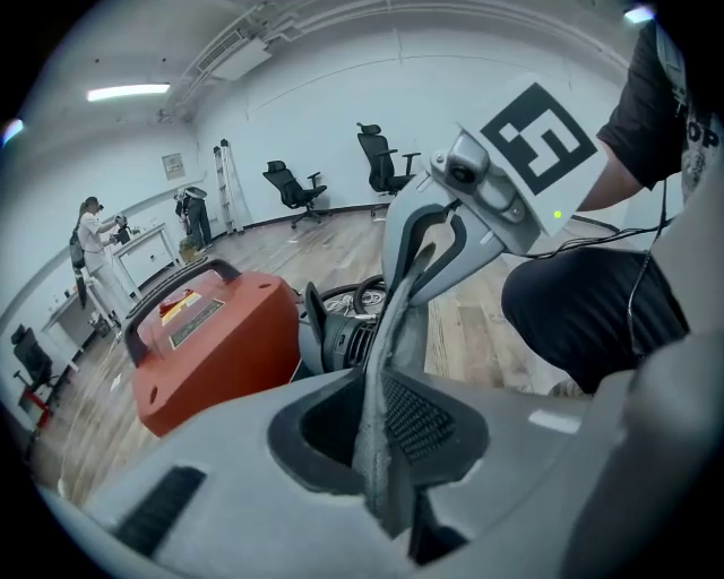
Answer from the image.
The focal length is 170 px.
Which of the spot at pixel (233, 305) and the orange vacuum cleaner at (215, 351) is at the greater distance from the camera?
The spot at pixel (233, 305).

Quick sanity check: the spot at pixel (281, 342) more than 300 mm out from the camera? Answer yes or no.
No.

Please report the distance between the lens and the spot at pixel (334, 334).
Around 145 mm.

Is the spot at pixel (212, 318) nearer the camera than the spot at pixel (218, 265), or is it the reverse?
The spot at pixel (212, 318).

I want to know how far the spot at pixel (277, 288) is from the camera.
Around 140 mm.

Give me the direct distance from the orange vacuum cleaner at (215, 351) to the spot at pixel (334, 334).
Around 91 mm.

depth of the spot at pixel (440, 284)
Around 137 mm.

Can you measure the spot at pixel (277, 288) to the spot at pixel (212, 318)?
Around 62 mm.

